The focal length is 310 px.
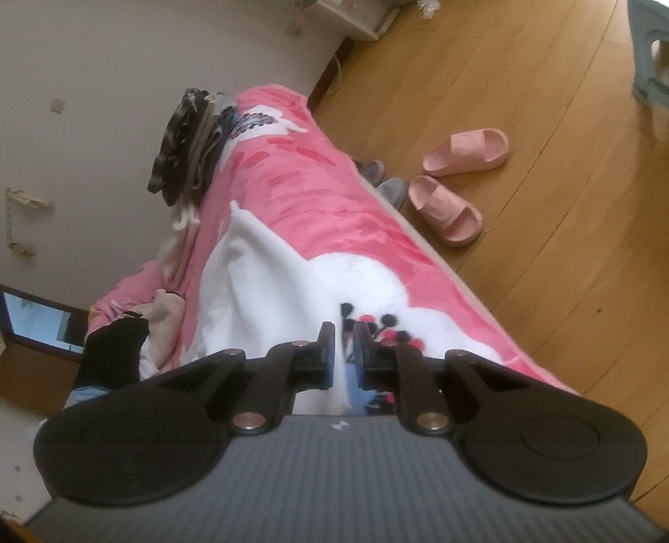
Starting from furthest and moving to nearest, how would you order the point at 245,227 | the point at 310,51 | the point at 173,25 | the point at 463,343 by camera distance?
the point at 310,51 → the point at 173,25 → the point at 245,227 → the point at 463,343

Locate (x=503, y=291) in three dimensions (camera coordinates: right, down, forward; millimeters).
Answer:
(325, 63, 559)

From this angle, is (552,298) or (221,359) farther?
(552,298)

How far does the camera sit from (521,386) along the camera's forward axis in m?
0.064

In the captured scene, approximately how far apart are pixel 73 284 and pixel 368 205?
2.274m

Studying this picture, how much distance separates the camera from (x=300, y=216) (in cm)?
30.2

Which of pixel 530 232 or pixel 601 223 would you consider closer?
pixel 601 223

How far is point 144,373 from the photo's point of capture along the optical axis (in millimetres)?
600

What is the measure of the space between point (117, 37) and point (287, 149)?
145.2 centimetres

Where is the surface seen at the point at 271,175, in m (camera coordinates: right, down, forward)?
(-0.086, -0.107, 0.381)

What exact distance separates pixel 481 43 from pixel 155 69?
4.698 ft

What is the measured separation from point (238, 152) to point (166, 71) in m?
1.205

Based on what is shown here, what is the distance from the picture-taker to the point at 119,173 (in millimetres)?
1365

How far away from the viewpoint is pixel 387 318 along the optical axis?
20.0cm

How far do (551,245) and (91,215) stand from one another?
6.892 ft

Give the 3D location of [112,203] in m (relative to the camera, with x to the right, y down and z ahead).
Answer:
(-1.312, -0.326, 1.435)

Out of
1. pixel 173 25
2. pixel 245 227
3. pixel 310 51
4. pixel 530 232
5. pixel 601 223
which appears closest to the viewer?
pixel 245 227

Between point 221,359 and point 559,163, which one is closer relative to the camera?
point 221,359

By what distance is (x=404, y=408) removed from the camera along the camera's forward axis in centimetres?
6.1

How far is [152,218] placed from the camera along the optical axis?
159.9 centimetres

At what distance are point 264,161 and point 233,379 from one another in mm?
387

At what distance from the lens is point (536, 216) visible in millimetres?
527

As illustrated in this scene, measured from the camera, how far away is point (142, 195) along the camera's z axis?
4.900 ft
